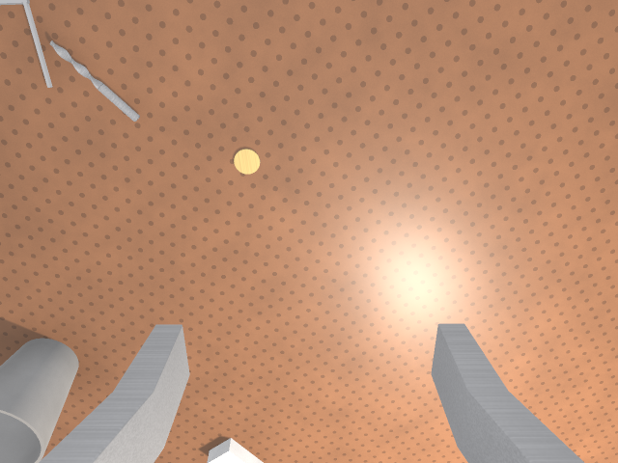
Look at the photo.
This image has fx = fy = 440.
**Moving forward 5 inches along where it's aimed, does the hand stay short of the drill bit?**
Yes

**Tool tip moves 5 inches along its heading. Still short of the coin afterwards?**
Yes

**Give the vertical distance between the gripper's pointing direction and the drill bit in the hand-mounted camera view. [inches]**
In the tool frame, the up-or-down offset from the tool line to the drill bit is 2.3 inches up.

